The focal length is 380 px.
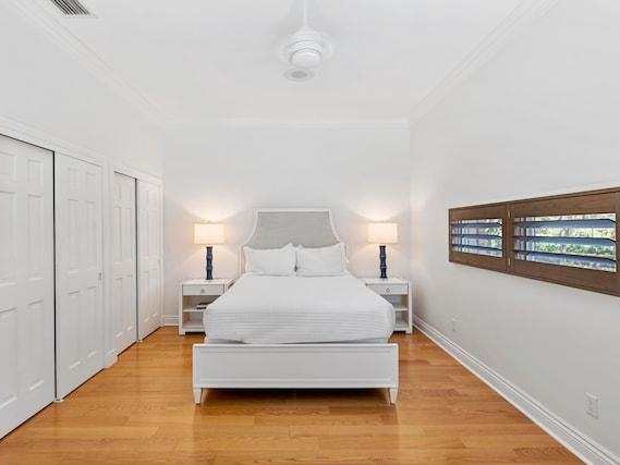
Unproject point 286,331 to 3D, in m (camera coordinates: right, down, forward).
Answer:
(-0.17, 0.70, 2.70)

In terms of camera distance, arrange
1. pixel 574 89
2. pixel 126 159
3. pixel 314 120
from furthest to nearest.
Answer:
pixel 314 120 > pixel 126 159 > pixel 574 89

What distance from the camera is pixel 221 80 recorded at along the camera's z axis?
3.62m

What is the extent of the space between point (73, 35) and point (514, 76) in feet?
10.4

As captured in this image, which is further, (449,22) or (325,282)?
(325,282)

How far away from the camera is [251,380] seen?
2.70 meters

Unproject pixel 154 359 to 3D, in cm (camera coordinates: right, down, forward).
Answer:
(-148, 121, 368)

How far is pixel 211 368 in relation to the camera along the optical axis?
8.83 feet

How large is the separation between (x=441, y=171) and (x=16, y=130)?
11.4 feet

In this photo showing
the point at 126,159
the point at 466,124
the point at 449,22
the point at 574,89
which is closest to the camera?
the point at 574,89

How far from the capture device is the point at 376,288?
443cm

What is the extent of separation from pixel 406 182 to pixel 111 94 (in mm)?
3421

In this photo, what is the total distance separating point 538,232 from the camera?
237cm

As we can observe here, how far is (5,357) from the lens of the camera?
2327 millimetres

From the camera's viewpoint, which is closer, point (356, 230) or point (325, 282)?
point (325, 282)

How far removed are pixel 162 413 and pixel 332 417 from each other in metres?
1.15

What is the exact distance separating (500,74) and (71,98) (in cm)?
323

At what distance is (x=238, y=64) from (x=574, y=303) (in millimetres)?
3043

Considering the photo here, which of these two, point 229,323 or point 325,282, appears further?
point 325,282

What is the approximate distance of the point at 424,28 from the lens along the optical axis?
270cm

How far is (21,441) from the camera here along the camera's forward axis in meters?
2.30

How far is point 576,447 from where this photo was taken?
2.06m

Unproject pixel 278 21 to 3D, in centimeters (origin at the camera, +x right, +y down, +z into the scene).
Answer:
(-21, -145, 263)
